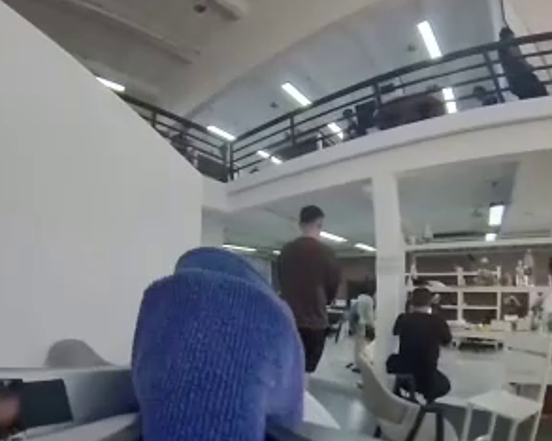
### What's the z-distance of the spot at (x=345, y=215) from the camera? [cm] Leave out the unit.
543.2

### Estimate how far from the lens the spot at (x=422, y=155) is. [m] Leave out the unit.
2.906

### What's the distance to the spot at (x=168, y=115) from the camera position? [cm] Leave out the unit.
386.0

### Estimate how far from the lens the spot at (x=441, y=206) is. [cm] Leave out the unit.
432.4

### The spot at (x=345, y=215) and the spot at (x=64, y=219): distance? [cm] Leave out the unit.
479.0

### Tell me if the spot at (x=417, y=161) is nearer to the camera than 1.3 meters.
no

